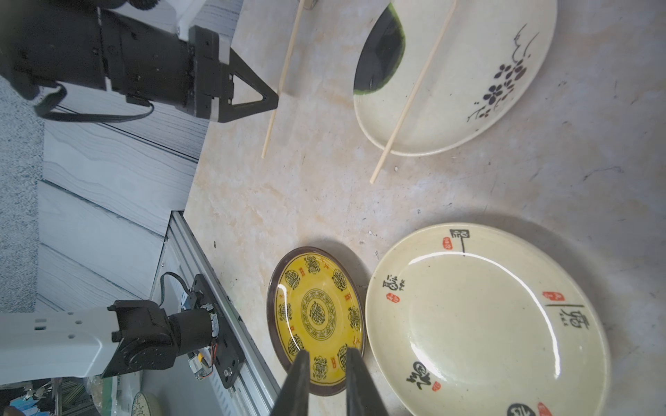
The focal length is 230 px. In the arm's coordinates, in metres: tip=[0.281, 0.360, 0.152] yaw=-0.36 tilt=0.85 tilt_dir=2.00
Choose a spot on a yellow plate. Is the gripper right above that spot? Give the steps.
Yellow plate: pixel (313, 308)
Spot straight below the gripper: (330, 354)
Gap right in the image ≈ -0.134 m
Gap up in the image ≈ -0.029 m, ignoring height (the point only appears above the landing spot because of the viewpoint)
Image right, in the arm's axes = (cos(yaw), sin(yaw)) = (cos(-0.36), sin(-0.36)) = (0.936, -0.352)
Image up, in the arm's axes = (-sin(yaw), cos(yaw)) = (0.352, 0.936)
Move = gap right × image right + gap up × image up = -0.134 × (0.936, -0.352) + (-0.029) × (0.352, 0.936) = (-0.136, 0.020) m
Target = tip + move = (0.281, 0.360) + (-0.136, 0.020) = (0.145, 0.380) m
Length of the move = √((-0.136)² + 0.020²) = 0.137 m
Lined up (within 0.02 m)? 0.137 ≥ 0.02, so no
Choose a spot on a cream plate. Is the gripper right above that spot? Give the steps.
Cream plate: pixel (486, 335)
Spot straight below the gripper: (330, 354)
Gap right in the image ≈ 0.040 m
Gap up in the image ≈ -0.020 m, ignoring height (the point only appears above the landing spot because of the viewpoint)
Image right, in the arm's axes = (cos(yaw), sin(yaw)) = (cos(-0.36), sin(-0.36)) = (0.936, -0.352)
Image up, in the arm's axes = (-sin(yaw), cos(yaw)) = (0.352, 0.936)
Move = gap right × image right + gap up × image up = 0.040 × (0.936, -0.352) + (-0.020) × (0.352, 0.936) = (0.030, -0.033) m
Target = tip + move = (0.281, 0.360) + (0.030, -0.033) = (0.311, 0.327) m
Length of the move = √(0.030² + (-0.033)²) = 0.045 m
Lined up (within 0.02 m)? 0.045 ≥ 0.02, so no
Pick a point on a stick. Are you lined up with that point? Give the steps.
Stick: pixel (421, 75)
Spot straight below the gripper: (330, 354)
Gap right in the image ≈ 0.003 m
Gap up in the image ≈ 0.182 m
Image right, in the arm's axes = (cos(yaw), sin(yaw)) = (cos(-0.36), sin(-0.36)) = (0.936, -0.352)
Image up, in the arm's axes = (-sin(yaw), cos(yaw)) = (0.352, 0.936)
Move = gap right × image right + gap up × image up = 0.003 × (0.936, -0.352) + 0.182 × (0.352, 0.936) = (0.067, 0.169) m
Target = tip + move = (0.281, 0.360) + (0.067, 0.169) = (0.348, 0.529) m
Length of the move = √(0.067² + 0.169²) = 0.182 m
Lined up (within 0.02 m)? 0.182 ≥ 0.02, so no
